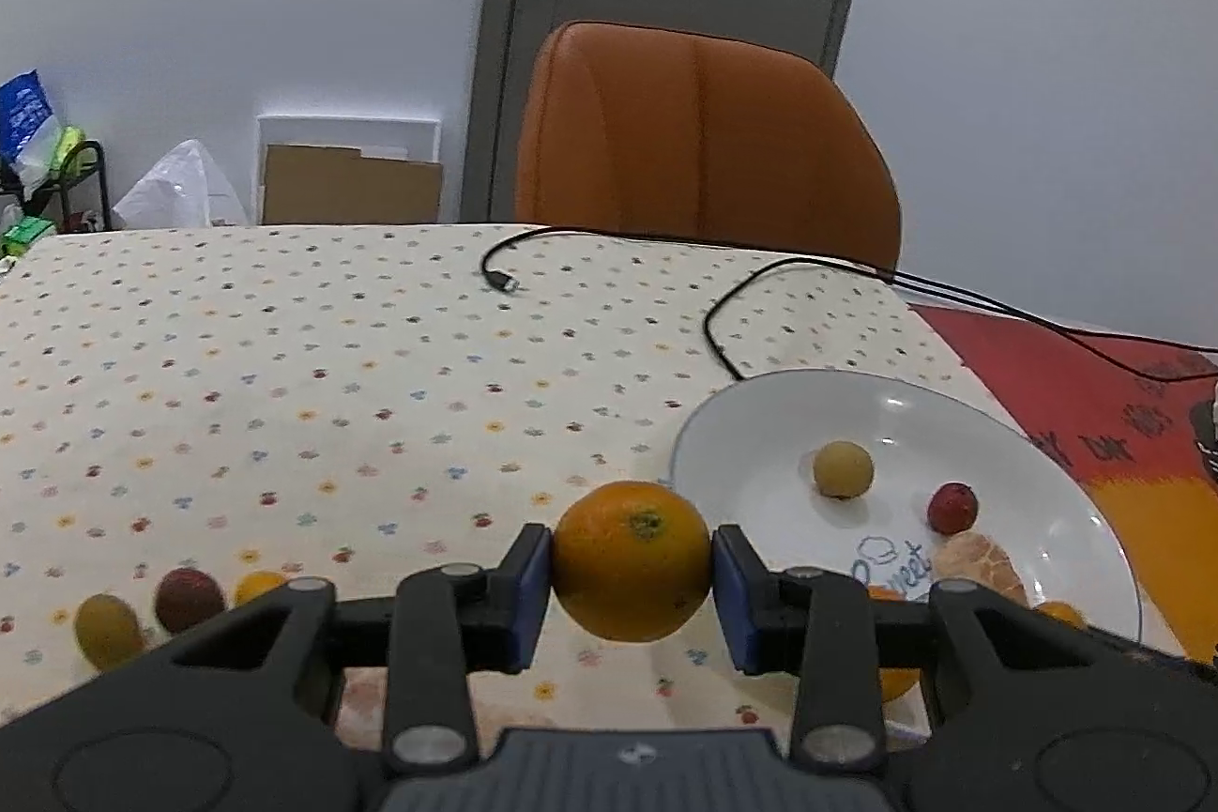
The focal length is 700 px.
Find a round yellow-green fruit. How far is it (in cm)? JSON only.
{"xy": [108, 632], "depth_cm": 16.2}
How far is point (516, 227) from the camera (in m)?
0.509
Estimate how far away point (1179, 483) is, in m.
0.386
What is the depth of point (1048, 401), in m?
0.450
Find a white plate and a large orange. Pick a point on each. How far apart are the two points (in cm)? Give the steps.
White plate: at (744, 450), depth ~ 29.7 cm
Large orange: at (630, 546), depth ~ 13.1 cm
Difference in the image plane ~ 4.8 cm
Depth difference = 29.7 - 13.1 = 16.6 cm
Distance = sqrt(difference in the image plane**2 + depth difference**2) = sqrt(4.8**2 + 16.6**2) = 17.3 cm
